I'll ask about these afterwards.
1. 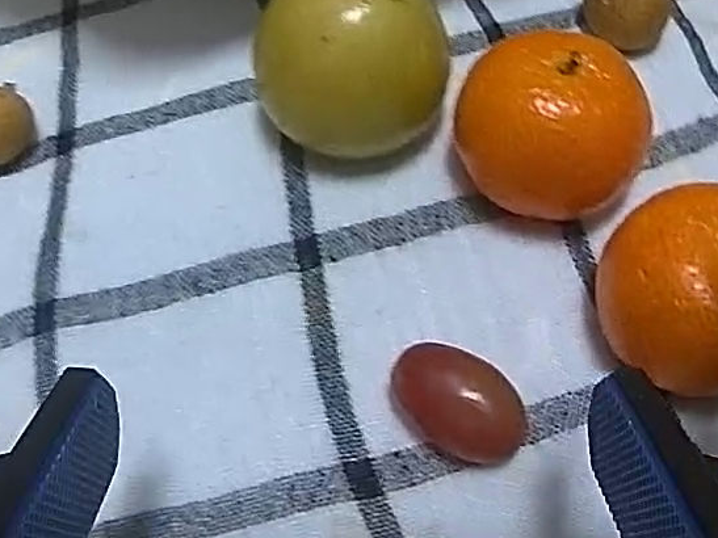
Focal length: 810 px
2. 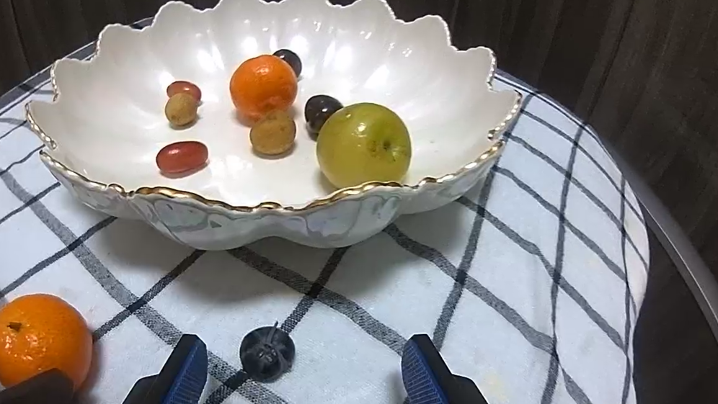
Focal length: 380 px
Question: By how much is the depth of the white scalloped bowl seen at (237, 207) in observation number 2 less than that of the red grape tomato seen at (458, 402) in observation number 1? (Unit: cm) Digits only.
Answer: 2.8

